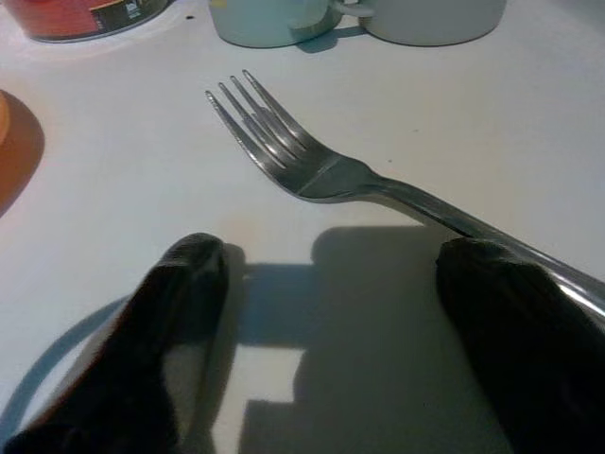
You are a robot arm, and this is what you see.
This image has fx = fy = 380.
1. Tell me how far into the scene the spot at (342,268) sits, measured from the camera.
108 millimeters.
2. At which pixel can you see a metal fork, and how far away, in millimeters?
(321,170), 132 millimeters
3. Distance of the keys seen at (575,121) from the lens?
The camera can't see the keys from here.
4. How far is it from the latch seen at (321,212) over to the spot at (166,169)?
No latch in view, so I can't say.
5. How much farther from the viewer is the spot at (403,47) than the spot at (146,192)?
56 millimeters.
